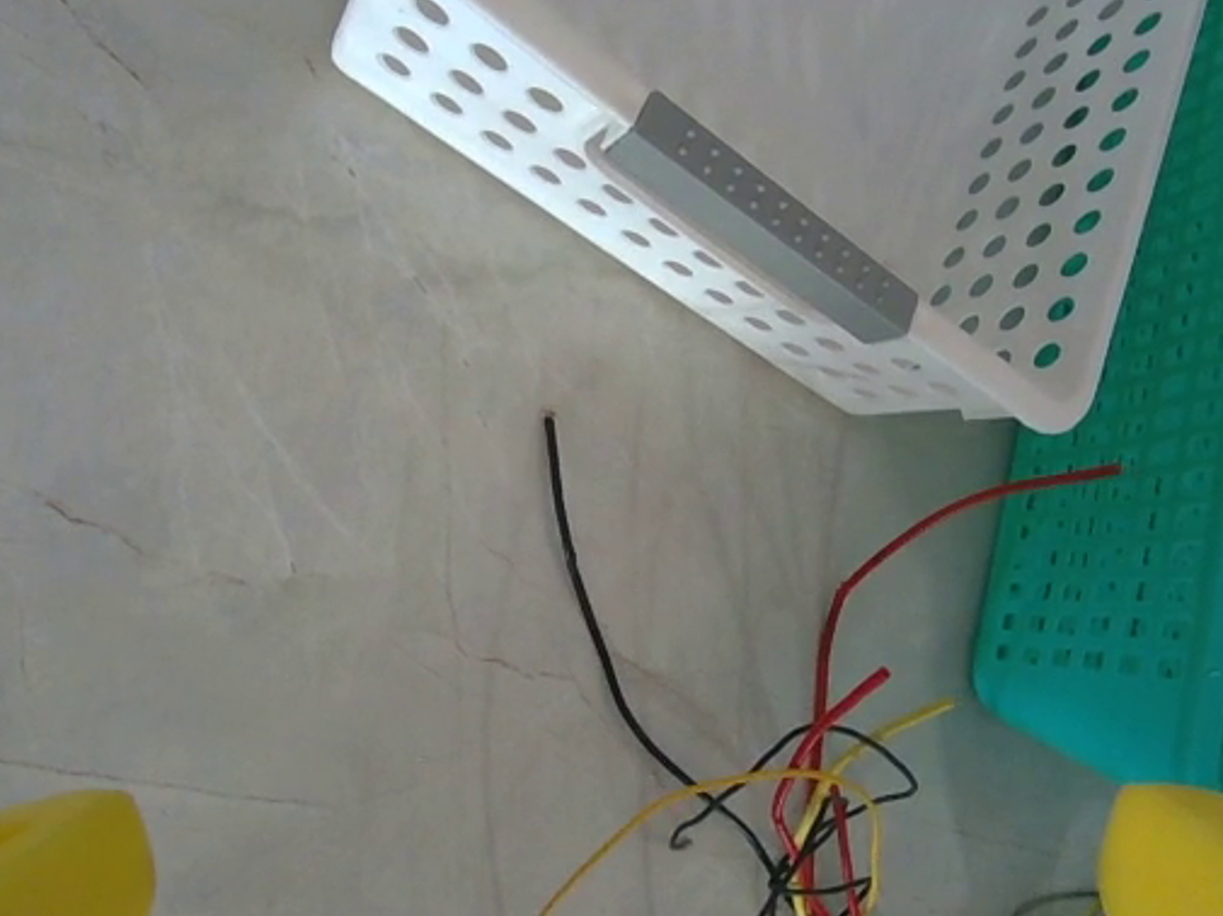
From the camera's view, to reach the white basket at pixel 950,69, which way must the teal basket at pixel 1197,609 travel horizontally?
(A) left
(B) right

(A)

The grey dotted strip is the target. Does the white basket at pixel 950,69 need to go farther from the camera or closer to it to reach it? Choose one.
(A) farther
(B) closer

(B)

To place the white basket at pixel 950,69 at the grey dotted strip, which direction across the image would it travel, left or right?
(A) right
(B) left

(B)

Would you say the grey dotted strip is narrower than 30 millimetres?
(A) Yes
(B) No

(A)

